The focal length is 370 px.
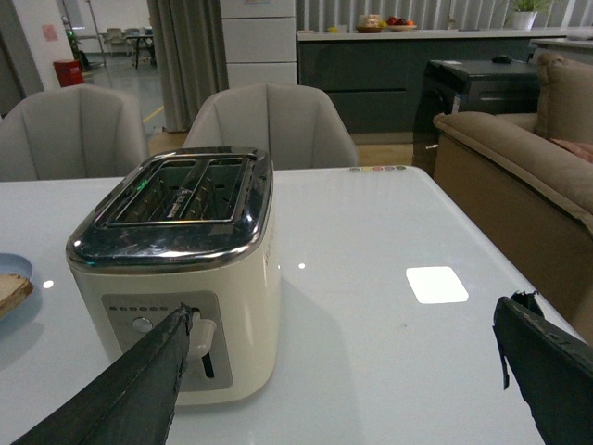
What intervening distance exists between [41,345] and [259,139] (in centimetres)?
75.9

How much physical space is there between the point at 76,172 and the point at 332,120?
74.9 cm

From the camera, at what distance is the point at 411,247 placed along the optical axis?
0.598 m

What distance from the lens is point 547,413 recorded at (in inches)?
3.21

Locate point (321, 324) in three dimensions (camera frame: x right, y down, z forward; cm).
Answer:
(3.0, 12.0, 45.6)

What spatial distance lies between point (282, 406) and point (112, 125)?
0.933 metres

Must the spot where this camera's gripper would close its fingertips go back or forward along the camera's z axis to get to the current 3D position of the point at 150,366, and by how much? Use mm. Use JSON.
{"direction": "back", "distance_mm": 23}

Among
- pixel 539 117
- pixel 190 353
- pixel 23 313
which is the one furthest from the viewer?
pixel 539 117

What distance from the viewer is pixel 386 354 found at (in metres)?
0.414

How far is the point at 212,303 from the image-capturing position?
0.261 meters

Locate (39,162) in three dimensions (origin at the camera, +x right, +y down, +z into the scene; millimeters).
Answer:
(-741, -185, 1048)

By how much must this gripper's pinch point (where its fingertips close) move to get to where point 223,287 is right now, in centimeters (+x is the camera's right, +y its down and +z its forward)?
(-6.0, 2.0, 15.8)

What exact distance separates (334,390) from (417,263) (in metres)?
0.258

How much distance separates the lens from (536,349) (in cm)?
8.3

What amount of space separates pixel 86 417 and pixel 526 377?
0.094m

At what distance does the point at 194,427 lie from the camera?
341 millimetres

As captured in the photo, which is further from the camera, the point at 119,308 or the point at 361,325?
the point at 361,325

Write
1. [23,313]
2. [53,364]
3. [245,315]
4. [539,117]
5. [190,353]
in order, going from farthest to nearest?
[539,117] > [23,313] > [53,364] > [245,315] > [190,353]

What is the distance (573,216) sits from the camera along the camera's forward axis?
96.1 centimetres

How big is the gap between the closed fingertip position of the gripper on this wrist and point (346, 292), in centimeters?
41.4

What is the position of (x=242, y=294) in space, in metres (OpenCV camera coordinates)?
(-0.041, 0.050, 0.272)

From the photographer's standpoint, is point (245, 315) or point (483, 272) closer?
point (245, 315)

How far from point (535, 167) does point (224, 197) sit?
108.2 cm

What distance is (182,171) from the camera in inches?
16.52

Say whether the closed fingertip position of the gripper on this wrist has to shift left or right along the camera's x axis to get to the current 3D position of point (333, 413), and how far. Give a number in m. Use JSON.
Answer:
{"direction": "right", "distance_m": 0.026}

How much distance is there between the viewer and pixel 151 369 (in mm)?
78

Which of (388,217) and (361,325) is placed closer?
(361,325)
